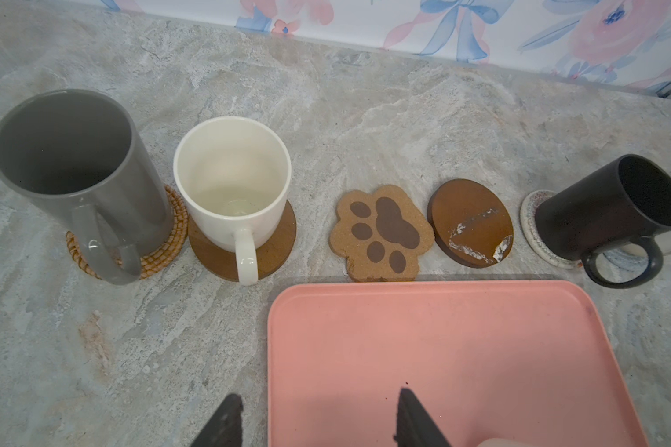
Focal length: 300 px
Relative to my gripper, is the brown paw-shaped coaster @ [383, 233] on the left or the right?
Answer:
right
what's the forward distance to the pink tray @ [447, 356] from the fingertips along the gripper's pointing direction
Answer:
approximately 0.150 metres
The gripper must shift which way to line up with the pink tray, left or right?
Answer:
right
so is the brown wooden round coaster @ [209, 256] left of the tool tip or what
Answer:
yep
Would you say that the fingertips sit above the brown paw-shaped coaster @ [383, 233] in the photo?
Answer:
nope
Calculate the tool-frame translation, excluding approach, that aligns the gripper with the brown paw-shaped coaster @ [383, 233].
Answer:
right by 0.075 metres, down by 0.058 metres
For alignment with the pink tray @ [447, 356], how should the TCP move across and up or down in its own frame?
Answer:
right by 0.131 metres, down by 0.146 metres
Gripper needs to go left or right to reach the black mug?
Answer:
right
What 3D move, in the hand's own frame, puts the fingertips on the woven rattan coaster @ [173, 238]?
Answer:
left by 0.138 metres, down by 0.043 metres, forward by 0.193 metres
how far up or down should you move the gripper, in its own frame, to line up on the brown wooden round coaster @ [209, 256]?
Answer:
down by 0.056 metres
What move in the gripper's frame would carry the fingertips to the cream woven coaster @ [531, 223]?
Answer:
right by 0.269 metres, down by 0.065 metres, forward by 0.272 metres
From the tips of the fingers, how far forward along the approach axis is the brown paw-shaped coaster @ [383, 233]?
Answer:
approximately 0.232 metres
